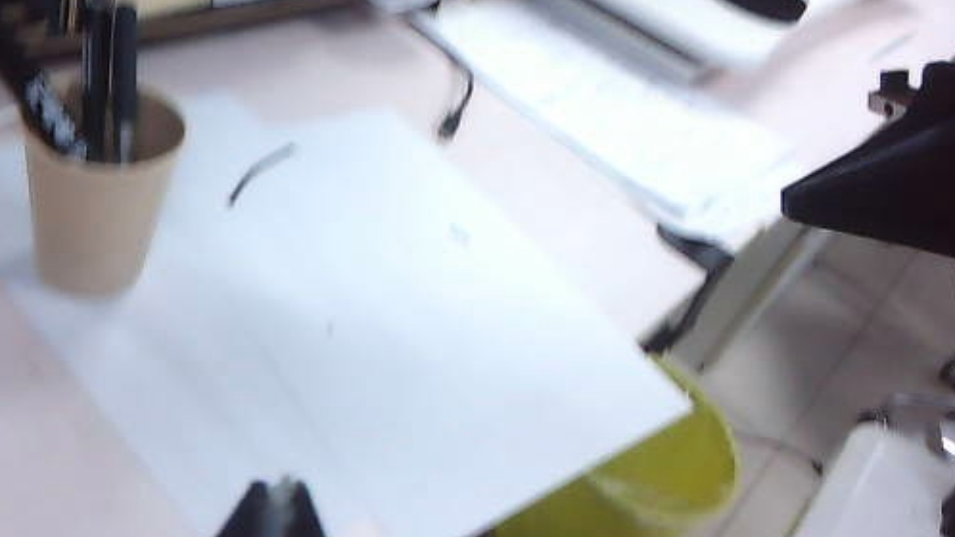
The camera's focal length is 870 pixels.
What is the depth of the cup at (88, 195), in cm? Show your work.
Actual span ~ 6.0 cm
Edges: (31, 201), (165, 189)
Apparent span = sqrt((165 - 31)**2 + (201 - 189)**2) = 135 px
Depth = focal length * actual span / apparent span = 870 * 6.0 / 135 = 38.7 cm
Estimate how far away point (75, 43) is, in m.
0.54
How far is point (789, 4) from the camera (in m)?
0.89
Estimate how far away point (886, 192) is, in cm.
29.0
